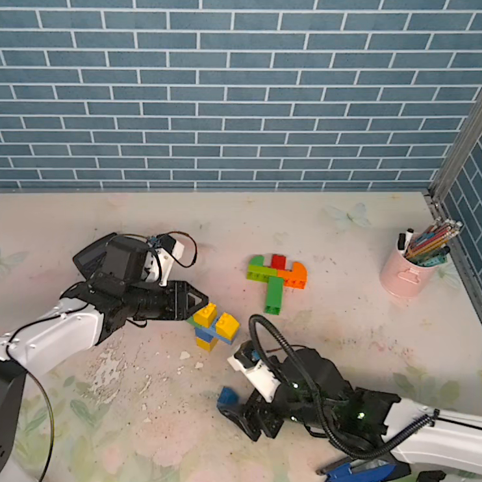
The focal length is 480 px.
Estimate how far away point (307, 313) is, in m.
1.014
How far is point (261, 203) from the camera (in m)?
1.219
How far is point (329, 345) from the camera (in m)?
0.963
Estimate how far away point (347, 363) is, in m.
0.945
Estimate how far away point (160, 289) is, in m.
0.795
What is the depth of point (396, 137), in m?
1.147
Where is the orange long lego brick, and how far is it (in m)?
(297, 278), 1.043 m
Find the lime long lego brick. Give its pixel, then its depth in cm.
(258, 273), 105.9 cm
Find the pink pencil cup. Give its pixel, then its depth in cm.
(405, 278), 98.3 cm
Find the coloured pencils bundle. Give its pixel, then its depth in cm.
(427, 247), 97.0 cm
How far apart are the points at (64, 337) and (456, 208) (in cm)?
105.6
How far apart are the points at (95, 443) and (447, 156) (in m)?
1.043
